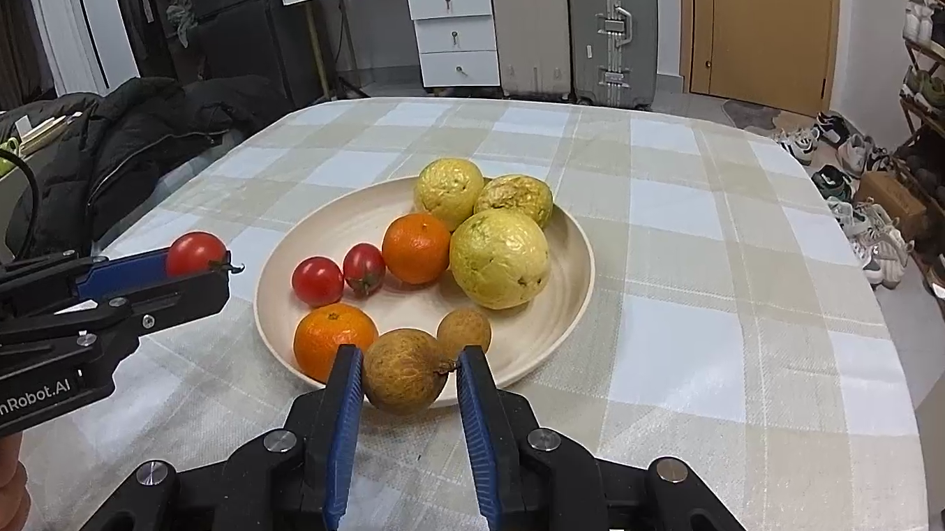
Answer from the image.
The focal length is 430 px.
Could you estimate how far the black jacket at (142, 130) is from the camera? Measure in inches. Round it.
27 in.
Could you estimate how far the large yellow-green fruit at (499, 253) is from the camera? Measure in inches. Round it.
9 in.
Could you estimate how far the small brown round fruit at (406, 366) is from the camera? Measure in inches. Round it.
5 in.
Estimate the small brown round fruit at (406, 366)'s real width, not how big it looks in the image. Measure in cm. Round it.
3 cm.
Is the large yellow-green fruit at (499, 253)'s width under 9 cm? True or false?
True.
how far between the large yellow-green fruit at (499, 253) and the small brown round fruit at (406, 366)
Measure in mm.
112 mm.
